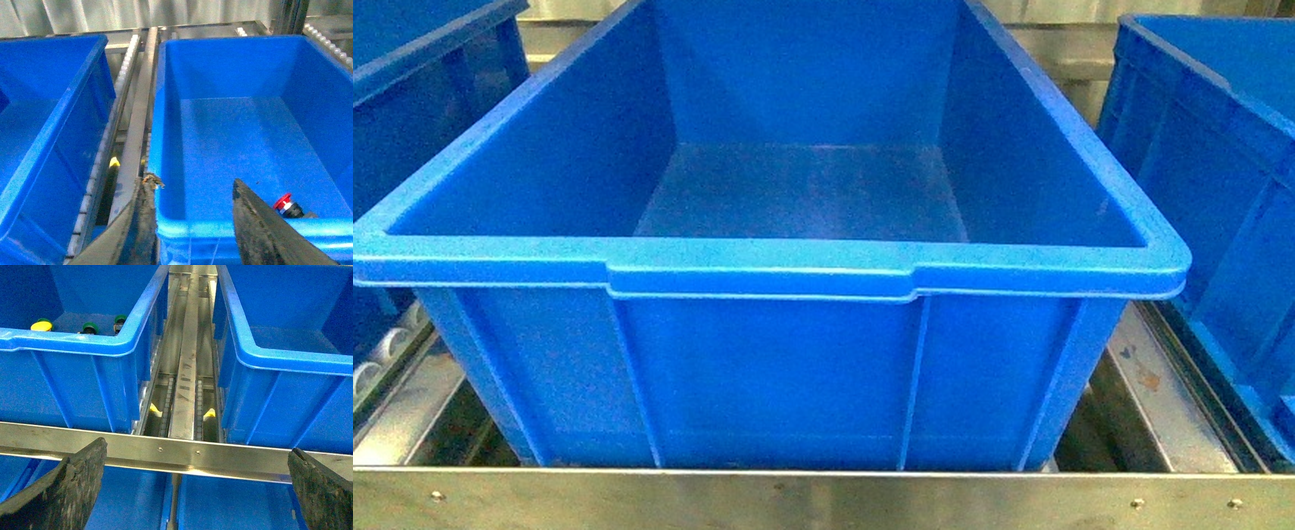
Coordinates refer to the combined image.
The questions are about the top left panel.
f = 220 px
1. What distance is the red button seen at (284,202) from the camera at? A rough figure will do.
36 cm
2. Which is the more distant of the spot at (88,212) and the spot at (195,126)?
the spot at (195,126)
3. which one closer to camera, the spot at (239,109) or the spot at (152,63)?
the spot at (239,109)
